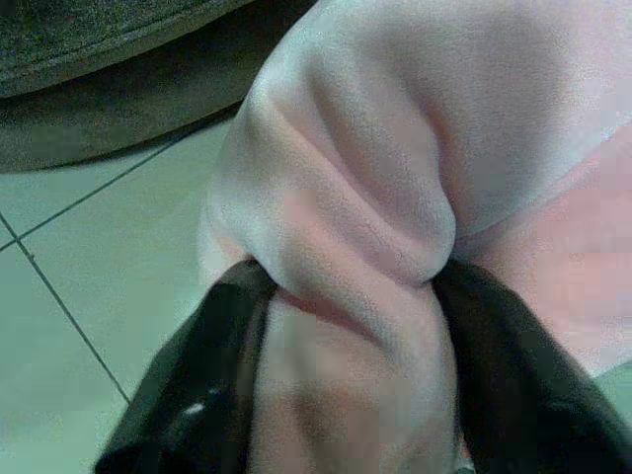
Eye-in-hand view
[INFO] measured depth of the spot at pixel <542, 231> (cm): 9.4
[INFO] distance from camera to the spot at pixel <364, 376> (cm): 7.2
[INFO] distance camera to the pink pillow at <394, 147> (cm): 7.4
[INFO] depth of the spot at pixel <420, 231> (cm): 7.8
[INFO] spatial distance the spot at pixel <364, 376> to the pink pillow at <394, 147> (cm): 4.2
[INFO] point-to-point distance the spot at pixel <457, 380>–the spot at pixel <242, 441> (cm): 4.0
